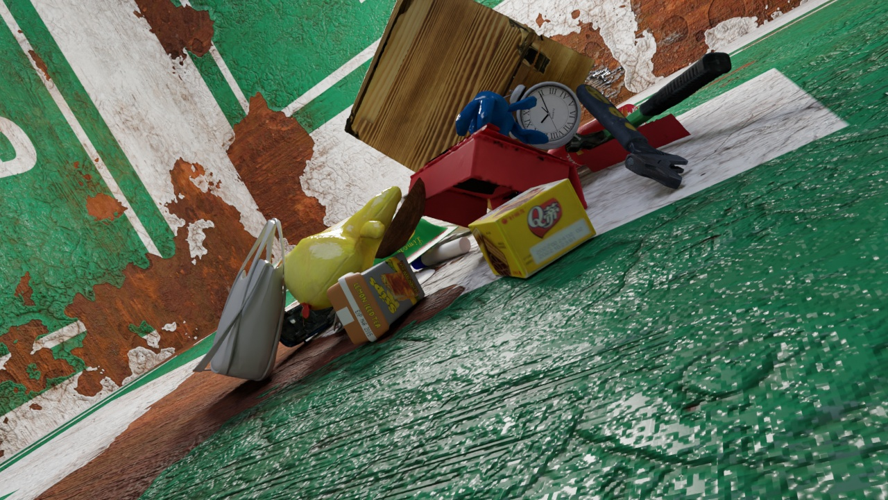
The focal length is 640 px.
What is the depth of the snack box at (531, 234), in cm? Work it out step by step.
Opposite edges: (485, 259), (581, 202)
Actual size: about 11.0 cm
Apparent size = sqrt((581 - 485)^2 + (259 - 202)^2) = 112 px
Depth = focal length * actual size / apparent size = 640 * 11.0 / 112 = 62.9 cm
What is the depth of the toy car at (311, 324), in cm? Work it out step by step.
Opposite edges: (279, 341), (334, 312)
Actual size: about 9.3 cm
Apparent size = sqrt((334 - 279)^2 + (341 - 312)^2) = 62 px
Depth = focal length * actual size / apparent size = 640 * 9.3 / 62 = 96.0 cm
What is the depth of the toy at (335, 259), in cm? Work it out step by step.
Opposite edges: (290, 294), (401, 190)
Actual size: about 19.4 cm
Apparent size = sqrt((401 - 290)^2 + (294 - 190)^2) = 152 px
Depth = focal length * actual size / apparent size = 640 * 19.4 / 152 = 81.7 cm
